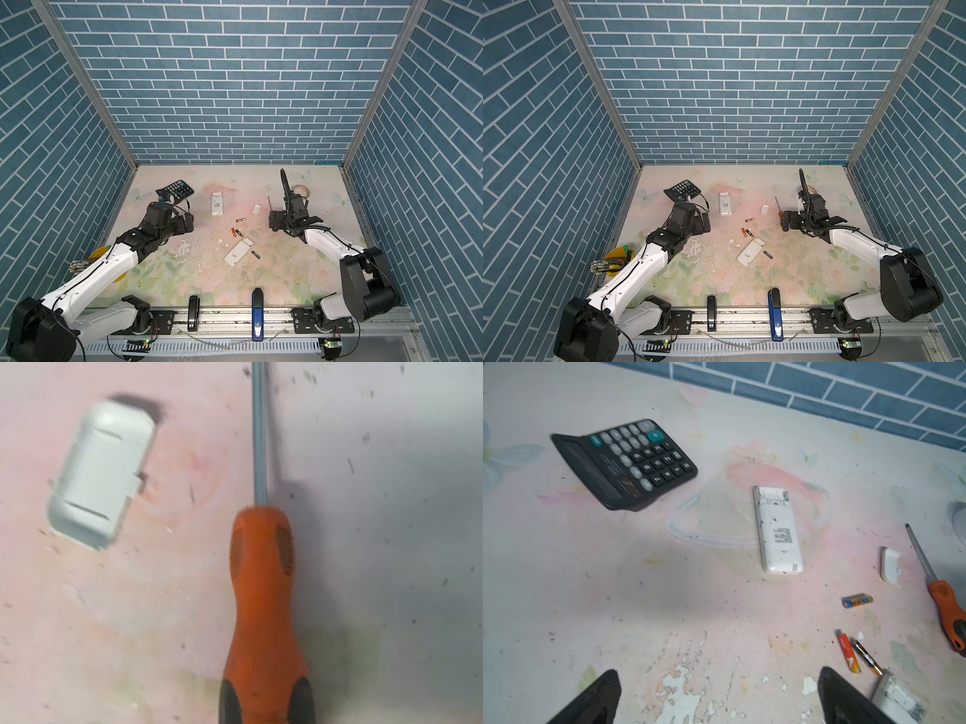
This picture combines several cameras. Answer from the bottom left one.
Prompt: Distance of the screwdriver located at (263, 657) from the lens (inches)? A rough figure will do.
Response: It's roughly 6 in from the lens.

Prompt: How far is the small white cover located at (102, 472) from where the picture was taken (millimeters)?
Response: Depth: 210 mm.

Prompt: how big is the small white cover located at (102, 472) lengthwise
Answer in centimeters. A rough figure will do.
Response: I'd guess 6 cm.

